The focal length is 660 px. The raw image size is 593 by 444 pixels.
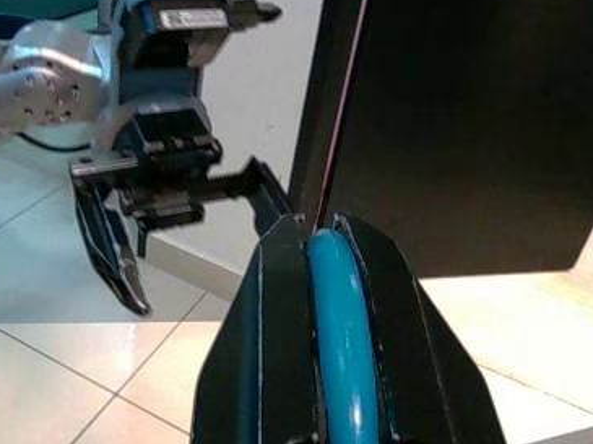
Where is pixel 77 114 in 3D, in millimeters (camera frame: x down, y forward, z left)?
(-61, 364, 125)

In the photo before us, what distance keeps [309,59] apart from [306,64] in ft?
0.035

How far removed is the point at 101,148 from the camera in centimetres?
35.5

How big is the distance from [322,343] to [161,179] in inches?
10.63

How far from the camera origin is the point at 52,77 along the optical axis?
34.7cm

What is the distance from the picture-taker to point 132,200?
1.095 feet

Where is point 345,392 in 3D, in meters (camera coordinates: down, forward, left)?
(0.018, 0.074, -0.005)

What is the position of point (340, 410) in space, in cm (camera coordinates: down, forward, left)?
(2.0, 7.3, -0.5)

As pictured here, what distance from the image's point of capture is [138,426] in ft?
3.973

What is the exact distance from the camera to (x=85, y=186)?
32.9cm

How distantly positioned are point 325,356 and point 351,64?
1.155 meters

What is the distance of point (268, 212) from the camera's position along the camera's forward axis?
0.337m

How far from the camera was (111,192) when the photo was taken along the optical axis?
1.091ft

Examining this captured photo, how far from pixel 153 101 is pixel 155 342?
3.597 ft

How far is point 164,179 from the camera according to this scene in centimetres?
33.8

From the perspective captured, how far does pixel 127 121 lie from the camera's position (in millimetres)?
336
